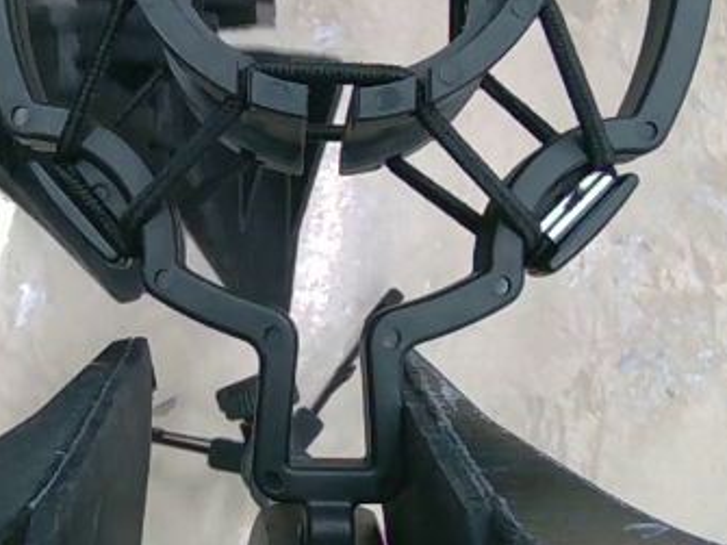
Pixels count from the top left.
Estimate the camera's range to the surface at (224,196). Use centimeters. The surface at (224,196) lies at roughly 25.6 cm from the camera.
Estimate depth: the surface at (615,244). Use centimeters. The range from the camera to the surface at (615,244) is 48.9 cm.
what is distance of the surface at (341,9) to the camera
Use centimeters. The range from the camera to the surface at (341,9) is 49.3 cm.
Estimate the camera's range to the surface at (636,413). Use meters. Seen from the camera, the surface at (636,413) lies at a depth of 0.469 m.
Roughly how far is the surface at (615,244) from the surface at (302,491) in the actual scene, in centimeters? A straight line from the surface at (615,244) to the surface at (302,491) would be 39.7 cm long.
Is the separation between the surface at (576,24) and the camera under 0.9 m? yes
